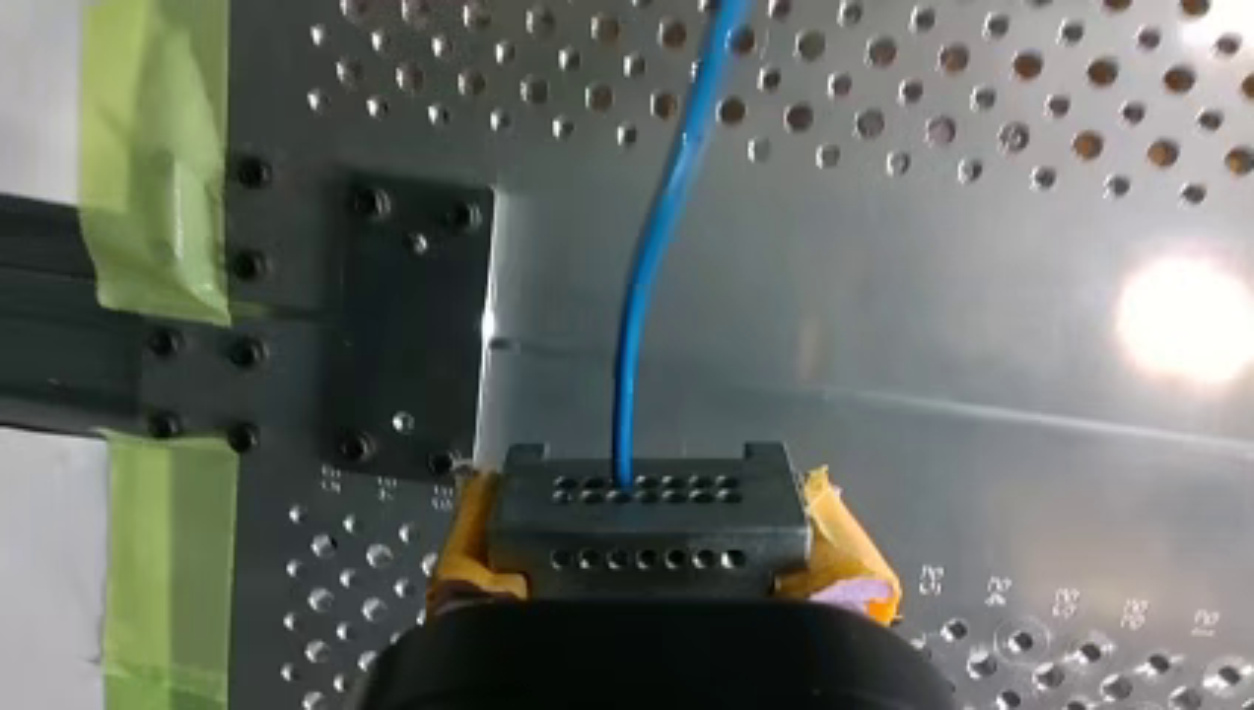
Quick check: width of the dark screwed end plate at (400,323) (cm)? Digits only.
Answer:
5.2
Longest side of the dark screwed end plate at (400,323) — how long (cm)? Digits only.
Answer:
9.6
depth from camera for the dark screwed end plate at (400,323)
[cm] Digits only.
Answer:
28.8
